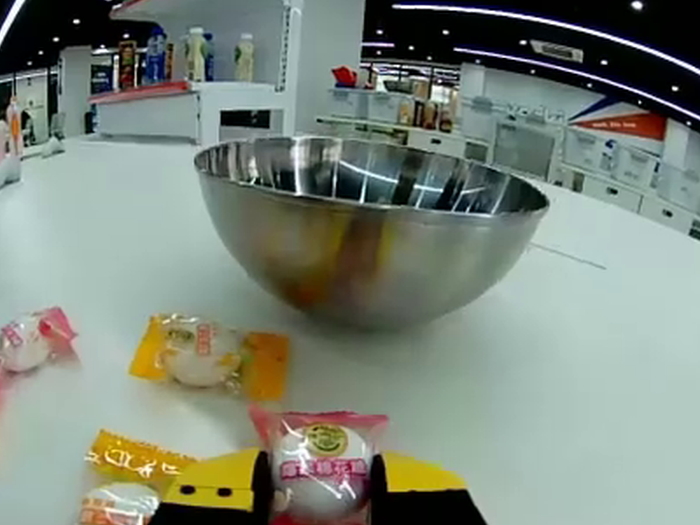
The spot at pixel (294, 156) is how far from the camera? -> It's roughly 26.3 cm from the lens.
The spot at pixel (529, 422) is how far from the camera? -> It's roughly 15.1 cm from the lens.
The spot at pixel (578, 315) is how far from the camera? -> It's roughly 25.2 cm from the lens.
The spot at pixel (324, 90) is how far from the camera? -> It's roughly 285.8 cm from the lens.
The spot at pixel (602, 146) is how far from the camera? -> It's roughly 174.9 cm from the lens.
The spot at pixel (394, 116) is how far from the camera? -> It's roughly 244.0 cm from the lens.
